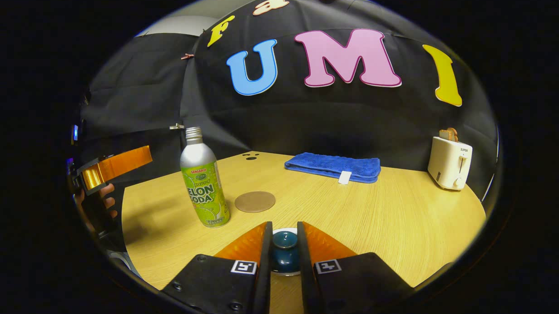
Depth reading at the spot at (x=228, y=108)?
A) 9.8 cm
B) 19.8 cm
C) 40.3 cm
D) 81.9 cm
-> D
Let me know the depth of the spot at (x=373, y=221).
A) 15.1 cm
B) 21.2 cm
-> B
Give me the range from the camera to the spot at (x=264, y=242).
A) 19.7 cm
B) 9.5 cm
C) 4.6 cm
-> B
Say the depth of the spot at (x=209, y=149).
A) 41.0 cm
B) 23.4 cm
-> B
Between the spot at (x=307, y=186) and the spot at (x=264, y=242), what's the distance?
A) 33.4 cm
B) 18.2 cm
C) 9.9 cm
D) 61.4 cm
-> A
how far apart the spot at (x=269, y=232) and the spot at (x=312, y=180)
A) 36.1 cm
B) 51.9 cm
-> A
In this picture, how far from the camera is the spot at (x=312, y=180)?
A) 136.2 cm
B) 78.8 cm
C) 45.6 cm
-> C
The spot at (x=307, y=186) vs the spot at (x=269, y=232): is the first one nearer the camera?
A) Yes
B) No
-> B
